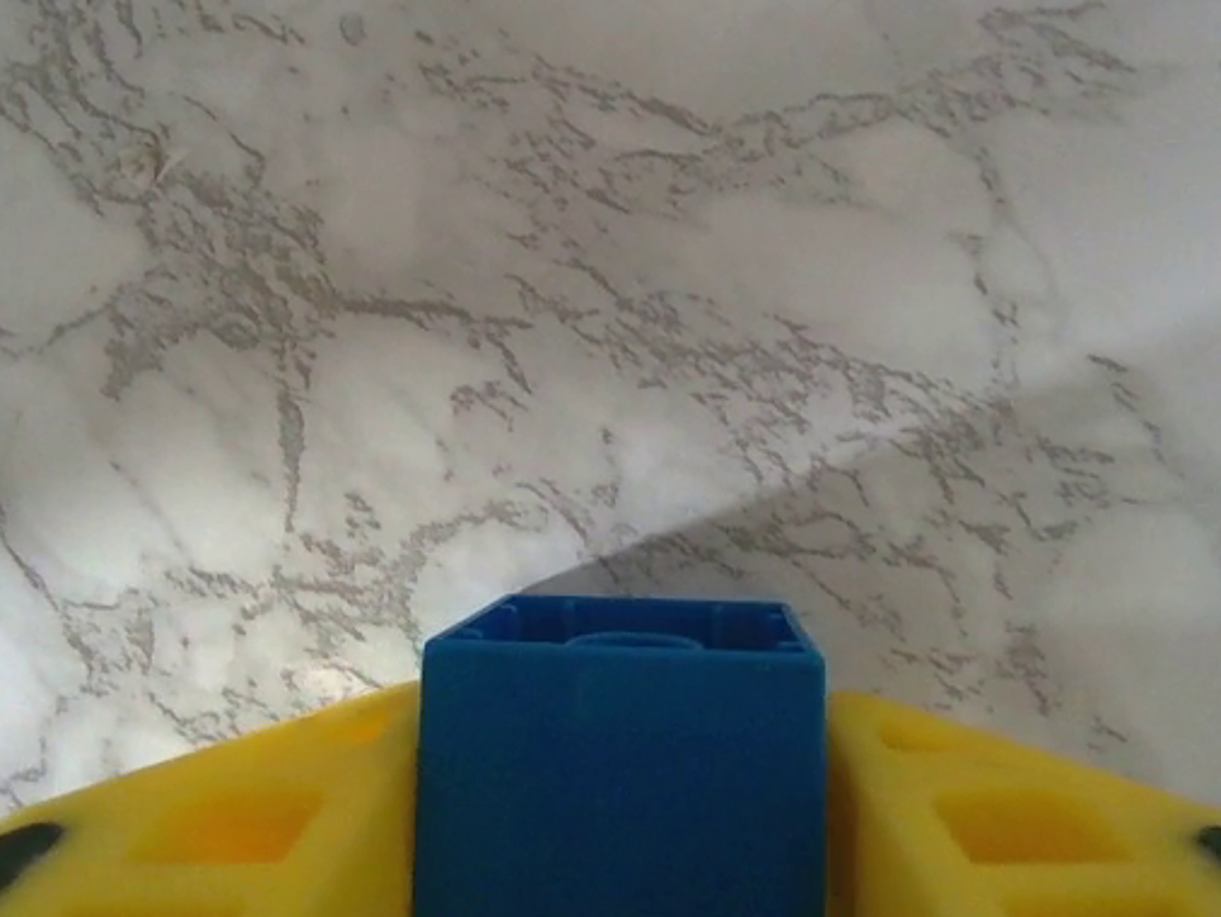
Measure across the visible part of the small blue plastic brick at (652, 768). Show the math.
True size ≈ 3.3 cm
Endpoints: (418, 768), (824, 768)
Size in the image = 824 − 418 = 406 px
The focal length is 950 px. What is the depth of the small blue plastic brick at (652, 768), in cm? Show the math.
Distance = focal length × true size / size in the image = 950 × 3.3 / 406 = 7.7 cm
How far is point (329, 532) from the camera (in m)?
0.109
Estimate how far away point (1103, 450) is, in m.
0.102
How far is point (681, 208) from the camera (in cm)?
11.0
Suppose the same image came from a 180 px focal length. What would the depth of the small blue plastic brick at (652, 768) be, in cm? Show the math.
Distance = focal length × true size / size in the image = 180 × 3.3 / 406 = 1.5 cm
